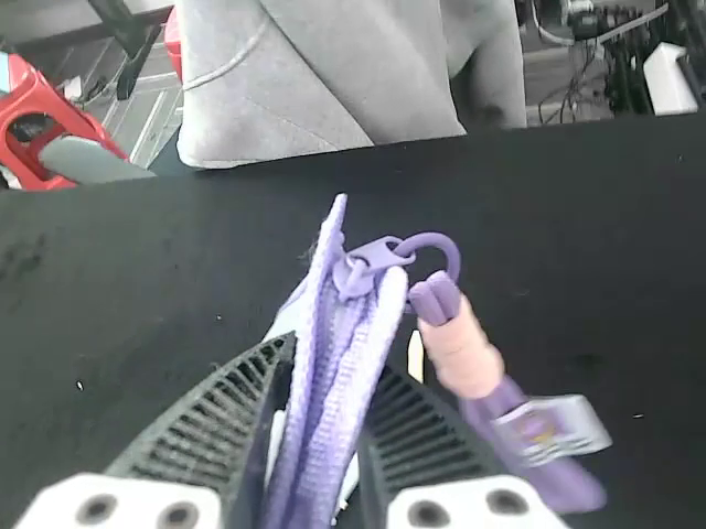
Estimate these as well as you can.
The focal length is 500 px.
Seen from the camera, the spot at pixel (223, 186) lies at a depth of 0.533 m.
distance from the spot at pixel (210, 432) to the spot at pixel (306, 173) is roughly 0.427 m
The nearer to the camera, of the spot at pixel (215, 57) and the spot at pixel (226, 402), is the spot at pixel (226, 402).
